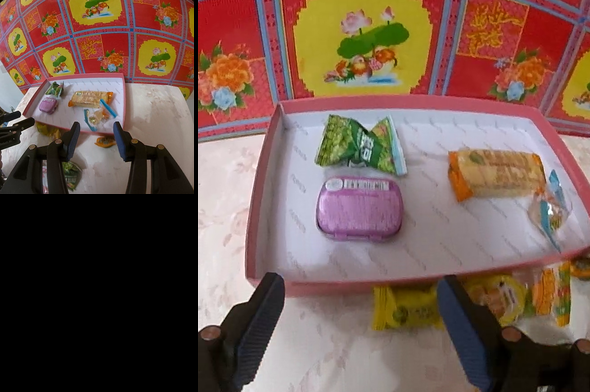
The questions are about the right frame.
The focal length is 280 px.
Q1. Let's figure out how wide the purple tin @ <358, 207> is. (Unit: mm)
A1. 59

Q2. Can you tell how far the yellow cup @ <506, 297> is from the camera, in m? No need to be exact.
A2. 0.15

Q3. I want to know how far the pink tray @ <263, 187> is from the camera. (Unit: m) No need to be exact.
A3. 0.19

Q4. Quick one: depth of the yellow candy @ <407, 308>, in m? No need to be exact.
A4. 0.14

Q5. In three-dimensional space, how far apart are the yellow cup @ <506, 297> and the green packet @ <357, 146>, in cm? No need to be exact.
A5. 15

